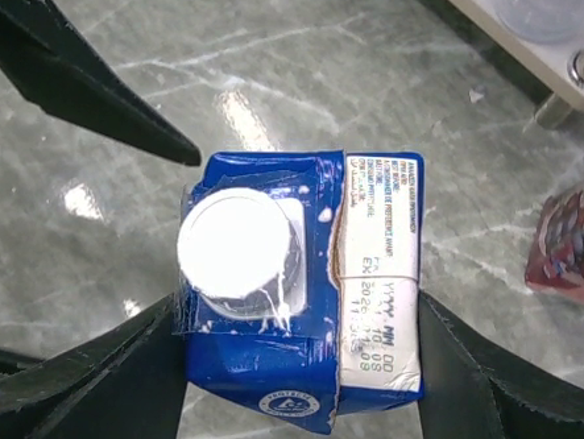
distance from the point at (70, 73) to the point at (512, 336)? Give it in centimeters. Number only.
31.0
How big is the depth gap between the point at (546, 177) and the point at (70, 73)? Give it in centimeters. Number only.
19.7
How far away from the viewer does the point at (94, 261) sit? Give it in centimeters. Number only.
37.7
The point at (512, 336) or the point at (37, 377): which one is nearer the camera?
point at (37, 377)
how far away is the point at (223, 434) from the camera in this shot
Give it in centimeters. Number only.
34.2
What's the range from the camera to the point at (292, 145)? Give it in centimeters. Number only.
39.2
